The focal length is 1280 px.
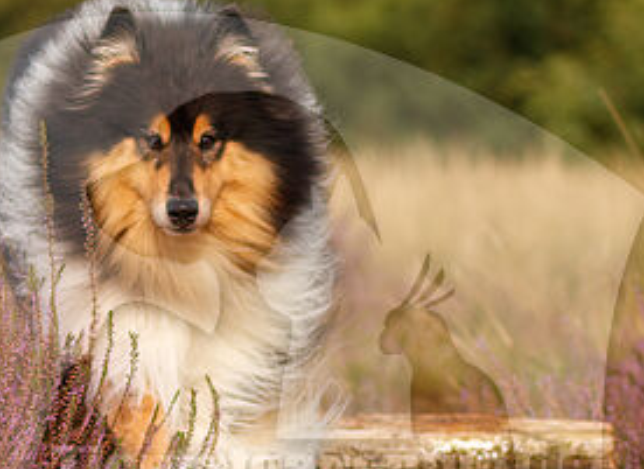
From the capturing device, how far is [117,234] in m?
3.92

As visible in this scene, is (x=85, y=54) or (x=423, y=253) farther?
(x=423, y=253)

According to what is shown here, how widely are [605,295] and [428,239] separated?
1.94m

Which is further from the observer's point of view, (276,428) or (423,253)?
(423,253)

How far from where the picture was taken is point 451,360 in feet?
18.0

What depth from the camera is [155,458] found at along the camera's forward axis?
3770 mm

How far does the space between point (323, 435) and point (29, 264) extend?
1107 millimetres

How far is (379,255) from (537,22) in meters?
9.20

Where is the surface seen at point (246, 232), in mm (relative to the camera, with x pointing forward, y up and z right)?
(4010, 7, -238)

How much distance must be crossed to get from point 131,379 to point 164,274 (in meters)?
0.38

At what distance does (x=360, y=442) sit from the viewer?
13.7 feet

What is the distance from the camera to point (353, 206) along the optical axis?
7.18 m

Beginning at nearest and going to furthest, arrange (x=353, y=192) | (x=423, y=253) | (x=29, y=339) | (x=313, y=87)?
(x=29, y=339) < (x=313, y=87) < (x=353, y=192) < (x=423, y=253)

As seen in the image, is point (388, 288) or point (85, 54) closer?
point (85, 54)

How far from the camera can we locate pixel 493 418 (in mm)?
4499

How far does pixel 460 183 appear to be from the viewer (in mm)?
11080

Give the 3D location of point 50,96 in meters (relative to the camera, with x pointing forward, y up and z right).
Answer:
(4.10, 0.44, -0.87)

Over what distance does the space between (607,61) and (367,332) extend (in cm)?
864

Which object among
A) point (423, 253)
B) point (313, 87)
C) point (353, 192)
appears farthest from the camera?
point (423, 253)

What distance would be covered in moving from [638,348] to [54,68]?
252cm

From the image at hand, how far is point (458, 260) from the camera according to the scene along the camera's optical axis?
330 inches

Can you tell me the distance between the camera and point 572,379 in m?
5.54

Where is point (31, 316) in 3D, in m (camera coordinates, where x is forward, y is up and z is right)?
(3.55, -0.23, -0.82)
